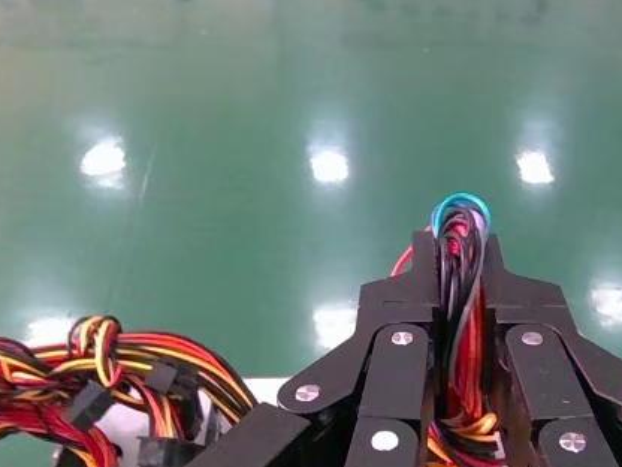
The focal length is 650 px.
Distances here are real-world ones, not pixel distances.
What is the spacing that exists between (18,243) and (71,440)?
1662 millimetres

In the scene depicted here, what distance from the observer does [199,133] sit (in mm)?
2199

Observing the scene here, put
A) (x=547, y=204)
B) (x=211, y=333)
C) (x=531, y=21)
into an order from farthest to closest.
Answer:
(x=531, y=21)
(x=547, y=204)
(x=211, y=333)

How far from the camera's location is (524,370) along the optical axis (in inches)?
4.02

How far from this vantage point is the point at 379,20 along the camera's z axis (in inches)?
113.41

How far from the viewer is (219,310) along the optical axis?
163.4cm

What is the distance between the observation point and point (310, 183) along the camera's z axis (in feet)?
6.60

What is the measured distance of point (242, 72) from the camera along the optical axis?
2.51 m

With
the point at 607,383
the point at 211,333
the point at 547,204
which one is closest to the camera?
the point at 607,383

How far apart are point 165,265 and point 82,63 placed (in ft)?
3.75

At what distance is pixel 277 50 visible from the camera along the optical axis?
265.0 cm

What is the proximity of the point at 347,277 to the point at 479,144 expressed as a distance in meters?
0.77

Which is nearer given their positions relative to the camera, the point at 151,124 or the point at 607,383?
the point at 607,383

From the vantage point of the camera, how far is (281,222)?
1.88 metres

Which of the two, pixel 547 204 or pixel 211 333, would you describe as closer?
pixel 211 333

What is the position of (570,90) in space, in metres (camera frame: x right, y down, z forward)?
(1.012, -0.561, 2.437)

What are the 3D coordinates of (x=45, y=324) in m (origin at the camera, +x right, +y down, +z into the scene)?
(-0.605, 0.211, 1.613)

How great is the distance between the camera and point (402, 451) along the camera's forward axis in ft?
0.29

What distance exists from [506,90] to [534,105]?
0.459 ft

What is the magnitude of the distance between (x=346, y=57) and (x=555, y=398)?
2.61 meters

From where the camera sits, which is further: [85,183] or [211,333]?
[85,183]

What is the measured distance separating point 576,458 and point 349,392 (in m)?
0.04

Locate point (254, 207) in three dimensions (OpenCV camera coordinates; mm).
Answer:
(-154, -74, 1923)
